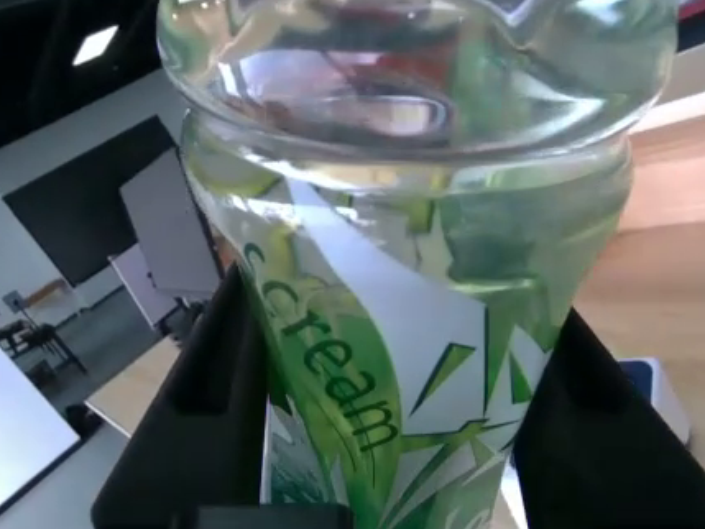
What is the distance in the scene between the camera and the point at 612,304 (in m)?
0.563

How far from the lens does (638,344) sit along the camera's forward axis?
49.6 cm

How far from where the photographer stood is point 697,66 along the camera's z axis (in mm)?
492

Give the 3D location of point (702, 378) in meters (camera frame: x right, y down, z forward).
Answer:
(0.275, 0.090, 0.427)

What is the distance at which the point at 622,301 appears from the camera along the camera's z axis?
0.559 metres

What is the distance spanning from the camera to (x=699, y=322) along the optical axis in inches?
18.90

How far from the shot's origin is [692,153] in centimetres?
56.9

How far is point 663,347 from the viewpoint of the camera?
0.477 metres

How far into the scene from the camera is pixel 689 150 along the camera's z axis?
56.9 centimetres

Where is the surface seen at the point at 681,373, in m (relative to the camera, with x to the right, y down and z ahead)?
(0.268, 0.089, 0.443)

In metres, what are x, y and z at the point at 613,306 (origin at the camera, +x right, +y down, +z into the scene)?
(0.269, 0.044, 0.562)

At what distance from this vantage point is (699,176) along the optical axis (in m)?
0.579
